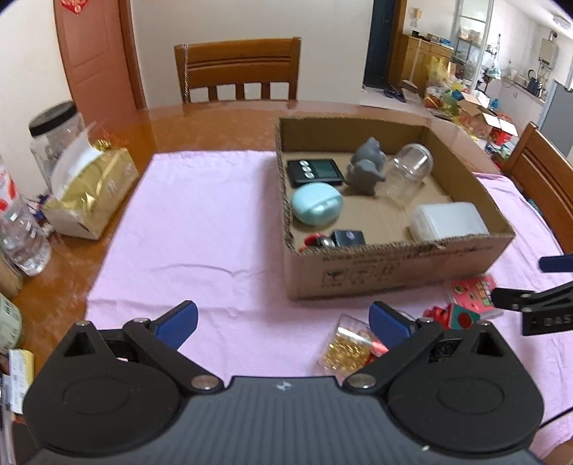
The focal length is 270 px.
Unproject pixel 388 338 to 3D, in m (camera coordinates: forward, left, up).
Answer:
(0.110, -0.048, -0.045)

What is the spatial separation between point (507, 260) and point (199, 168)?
1.571 feet

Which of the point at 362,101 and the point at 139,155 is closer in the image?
the point at 139,155

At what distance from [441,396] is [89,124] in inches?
73.02

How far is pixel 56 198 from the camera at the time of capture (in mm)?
240

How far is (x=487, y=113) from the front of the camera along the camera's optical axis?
2.220 meters

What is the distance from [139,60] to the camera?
5.034 feet

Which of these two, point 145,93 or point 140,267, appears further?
point 145,93

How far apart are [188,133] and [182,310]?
0.435m

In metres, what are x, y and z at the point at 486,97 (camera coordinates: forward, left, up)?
(2.409, -2.728, 1.931)

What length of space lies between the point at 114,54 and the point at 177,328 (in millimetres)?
2146

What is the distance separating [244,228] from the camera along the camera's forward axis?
30.5 cm

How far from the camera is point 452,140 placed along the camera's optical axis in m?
0.513

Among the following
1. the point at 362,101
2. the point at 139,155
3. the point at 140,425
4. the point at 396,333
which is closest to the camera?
the point at 140,425

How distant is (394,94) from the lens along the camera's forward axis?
2883mm

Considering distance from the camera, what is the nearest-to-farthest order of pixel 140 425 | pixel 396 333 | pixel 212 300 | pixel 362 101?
pixel 140 425, pixel 396 333, pixel 212 300, pixel 362 101

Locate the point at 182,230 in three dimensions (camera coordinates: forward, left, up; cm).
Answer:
(30.0, 11.9, 1.2)

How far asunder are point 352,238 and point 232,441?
0.199m

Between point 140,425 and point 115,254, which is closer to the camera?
point 140,425

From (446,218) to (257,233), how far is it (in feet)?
0.695

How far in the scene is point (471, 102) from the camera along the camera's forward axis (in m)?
2.277

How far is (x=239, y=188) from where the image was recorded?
0.350 meters

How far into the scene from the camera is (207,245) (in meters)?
0.288
